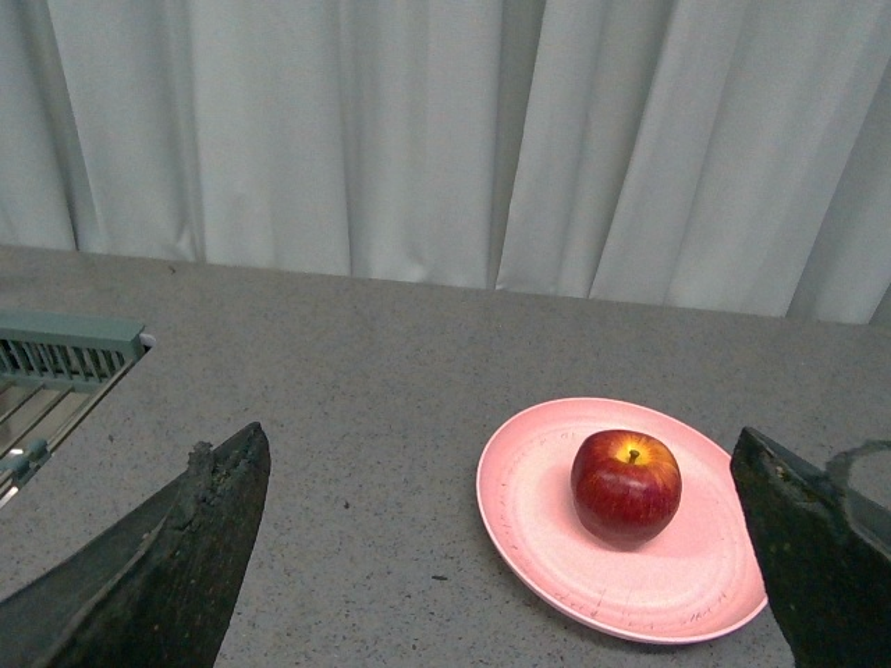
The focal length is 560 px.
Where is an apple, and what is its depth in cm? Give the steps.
Location: (627, 473)
Edges: (626, 430), (626, 546)
Size in the image = 546 - 430 = 116 px
Real size: about 8.3 cm
Depth = focal length * real size / size in the image = 560 * 8.3 / 116 = 40.1 cm
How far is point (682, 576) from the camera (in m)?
0.399
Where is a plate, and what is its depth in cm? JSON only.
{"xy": [688, 587], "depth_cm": 39.3}
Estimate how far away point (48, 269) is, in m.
0.752
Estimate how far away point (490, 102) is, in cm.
63.6
